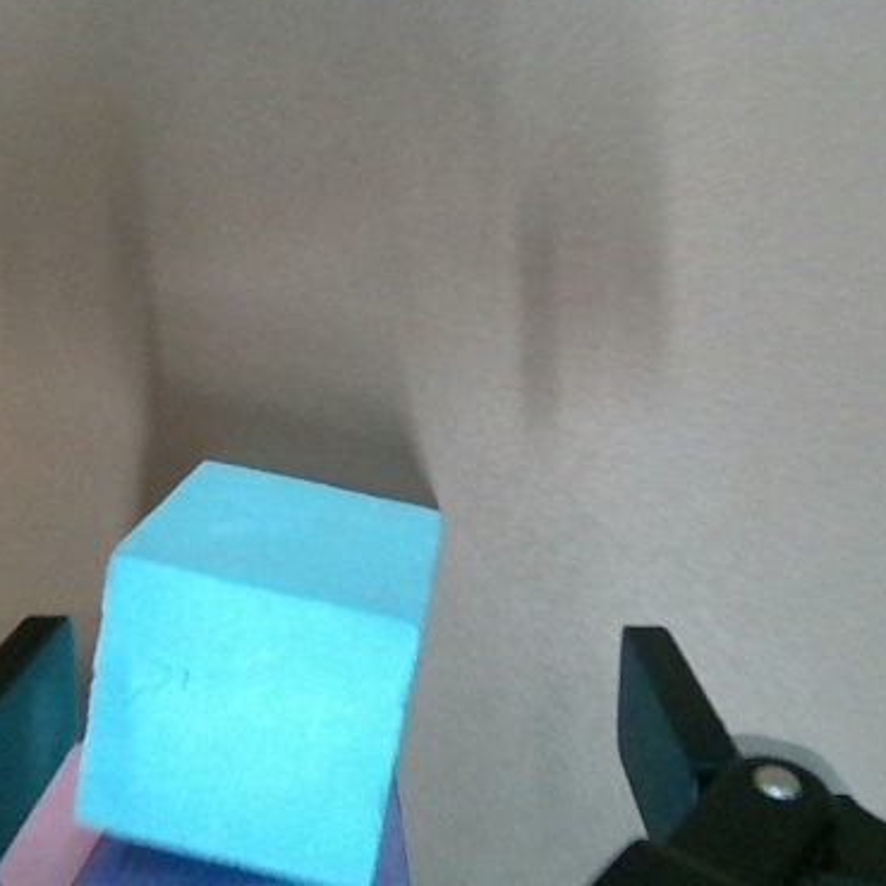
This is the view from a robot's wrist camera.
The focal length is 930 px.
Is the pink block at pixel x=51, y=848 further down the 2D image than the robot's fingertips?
Yes.
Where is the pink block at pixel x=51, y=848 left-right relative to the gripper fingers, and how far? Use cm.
It comes to 7.0 cm to the left.
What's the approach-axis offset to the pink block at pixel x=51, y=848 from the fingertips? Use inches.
Something like 1.5 in.
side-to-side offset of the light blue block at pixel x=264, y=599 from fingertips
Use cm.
I'd say 1.3 cm to the left.
